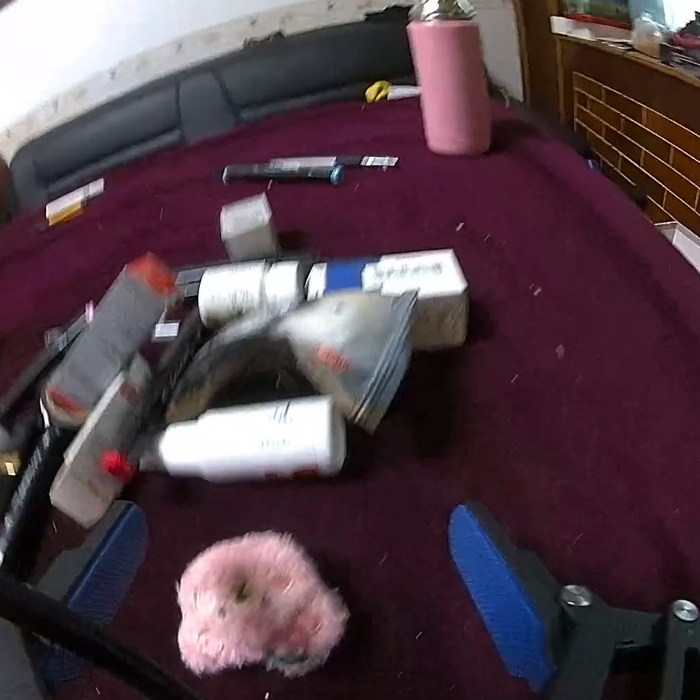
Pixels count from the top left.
**I'd like to know the width of the white bottle at x=252, y=441. (in centimeters)**
2.9 centimeters

**How distant is the white bottle at x=252, y=441 from the pink fluffy ball at x=259, y=605 in centimeters?**
6.3 centimeters

**If I'm looking through this camera, how far away is the pink fluffy ball at x=259, y=605 in centimeters?**
12.1 centimeters

**How far away does the white bottle at x=252, y=441 sit from the point where this was shot in centimeters?**
16.3 centimeters

